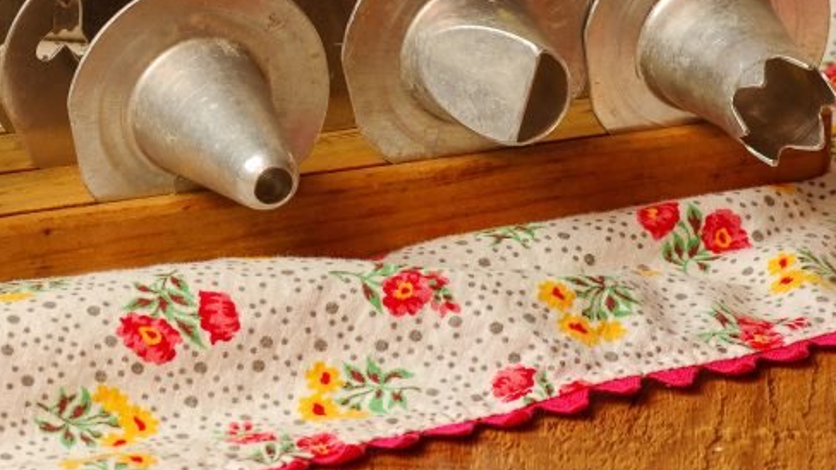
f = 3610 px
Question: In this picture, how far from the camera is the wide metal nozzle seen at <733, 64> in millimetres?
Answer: 588 millimetres.

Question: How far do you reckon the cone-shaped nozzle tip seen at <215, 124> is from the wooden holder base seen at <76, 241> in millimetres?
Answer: 35 millimetres.

